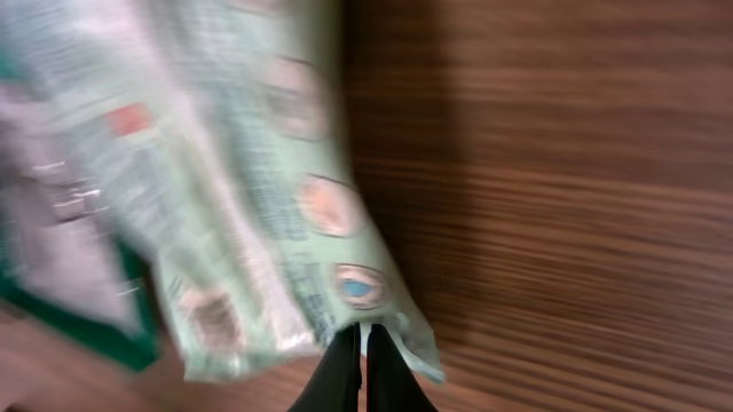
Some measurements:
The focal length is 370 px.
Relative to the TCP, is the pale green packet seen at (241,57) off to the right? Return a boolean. false
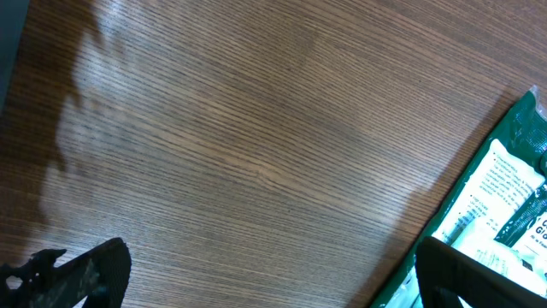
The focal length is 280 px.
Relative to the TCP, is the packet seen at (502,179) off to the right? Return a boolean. true
